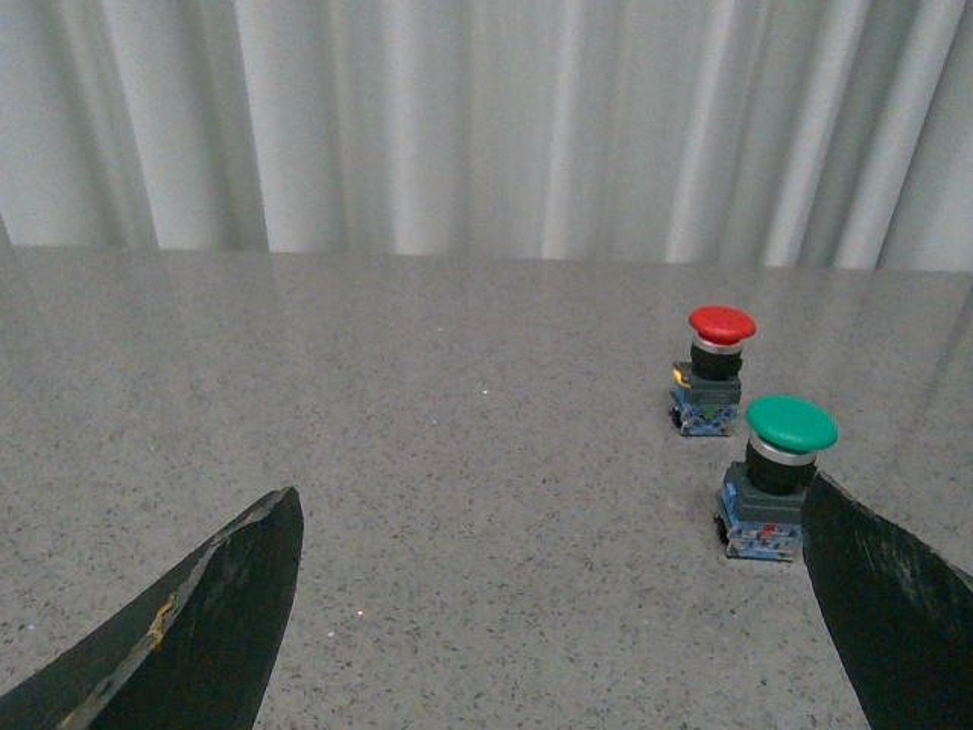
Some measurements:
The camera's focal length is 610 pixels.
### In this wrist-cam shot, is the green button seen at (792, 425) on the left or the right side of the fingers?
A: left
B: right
B

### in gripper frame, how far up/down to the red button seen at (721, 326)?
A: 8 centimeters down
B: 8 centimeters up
A

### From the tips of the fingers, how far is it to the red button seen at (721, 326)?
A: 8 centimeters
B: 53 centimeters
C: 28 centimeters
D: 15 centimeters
C

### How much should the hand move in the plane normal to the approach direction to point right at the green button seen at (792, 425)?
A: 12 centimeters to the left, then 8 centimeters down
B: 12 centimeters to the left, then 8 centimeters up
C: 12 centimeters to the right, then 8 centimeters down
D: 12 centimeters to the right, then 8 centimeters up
C

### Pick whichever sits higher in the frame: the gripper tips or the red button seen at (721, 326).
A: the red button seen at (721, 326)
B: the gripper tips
A

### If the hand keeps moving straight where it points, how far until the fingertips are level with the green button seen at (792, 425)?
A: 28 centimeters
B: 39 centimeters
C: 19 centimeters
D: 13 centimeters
D

